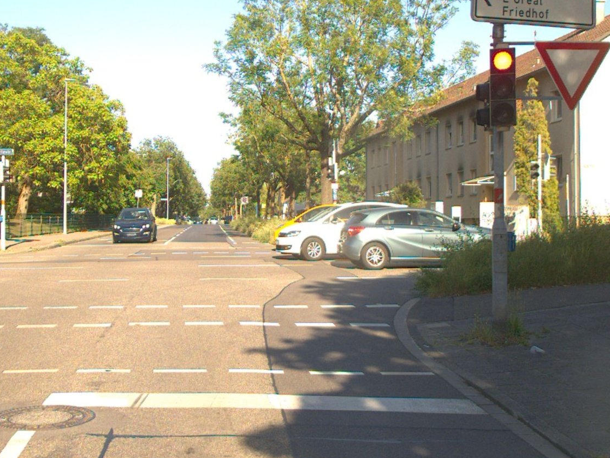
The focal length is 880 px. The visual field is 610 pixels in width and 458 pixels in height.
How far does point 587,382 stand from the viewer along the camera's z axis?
7.66 meters

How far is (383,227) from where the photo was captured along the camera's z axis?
836 inches

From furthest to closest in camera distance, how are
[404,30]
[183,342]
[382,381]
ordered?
[404,30]
[183,342]
[382,381]

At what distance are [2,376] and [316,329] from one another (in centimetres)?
426

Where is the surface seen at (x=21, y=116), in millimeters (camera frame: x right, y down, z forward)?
(-16942, -6413, 51399)

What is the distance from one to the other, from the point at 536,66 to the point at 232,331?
34.5 m

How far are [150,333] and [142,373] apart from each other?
2.37 metres

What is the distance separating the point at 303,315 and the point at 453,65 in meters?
27.7

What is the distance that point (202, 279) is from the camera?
18.4m

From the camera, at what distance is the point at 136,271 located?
20241 millimetres

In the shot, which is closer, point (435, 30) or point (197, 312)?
point (197, 312)

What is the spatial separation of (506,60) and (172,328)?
49.1 meters

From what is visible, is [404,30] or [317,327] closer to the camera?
[317,327]

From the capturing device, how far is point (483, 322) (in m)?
10.3

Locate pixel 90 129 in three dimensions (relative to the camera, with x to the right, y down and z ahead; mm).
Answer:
(-12943, -5702, 52306)

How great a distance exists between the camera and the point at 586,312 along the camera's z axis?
440 inches

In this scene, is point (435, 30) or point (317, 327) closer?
point (317, 327)

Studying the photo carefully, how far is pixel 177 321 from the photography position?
36.9ft

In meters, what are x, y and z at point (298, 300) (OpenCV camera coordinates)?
(-0.11, 1.08, 13.97)

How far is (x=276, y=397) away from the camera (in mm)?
7061

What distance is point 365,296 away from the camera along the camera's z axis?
14622 millimetres

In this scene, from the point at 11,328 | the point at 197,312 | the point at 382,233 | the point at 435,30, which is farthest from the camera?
the point at 435,30

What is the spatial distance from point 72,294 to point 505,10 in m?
8.74
